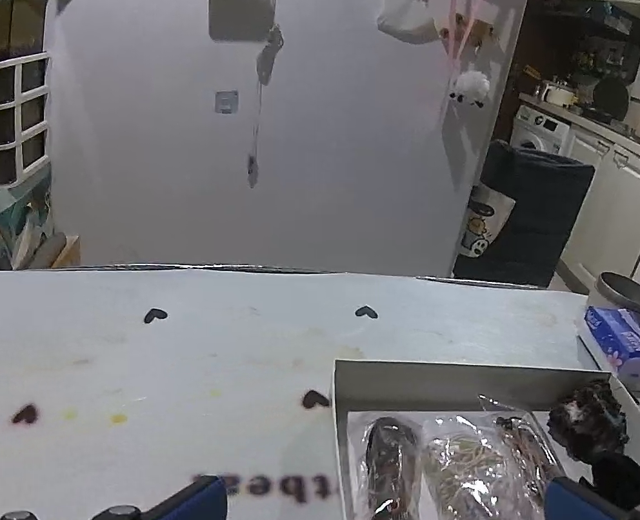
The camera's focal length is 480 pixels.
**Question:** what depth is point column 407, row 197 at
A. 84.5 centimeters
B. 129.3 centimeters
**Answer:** B

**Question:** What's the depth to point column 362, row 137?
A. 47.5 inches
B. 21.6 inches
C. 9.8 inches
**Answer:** A

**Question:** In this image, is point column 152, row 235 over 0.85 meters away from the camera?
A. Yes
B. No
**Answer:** A

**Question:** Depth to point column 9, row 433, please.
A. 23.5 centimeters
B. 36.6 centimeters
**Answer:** B

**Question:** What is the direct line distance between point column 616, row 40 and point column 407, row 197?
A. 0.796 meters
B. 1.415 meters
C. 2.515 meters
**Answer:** C

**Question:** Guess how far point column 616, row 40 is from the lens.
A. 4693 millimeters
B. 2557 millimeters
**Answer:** B

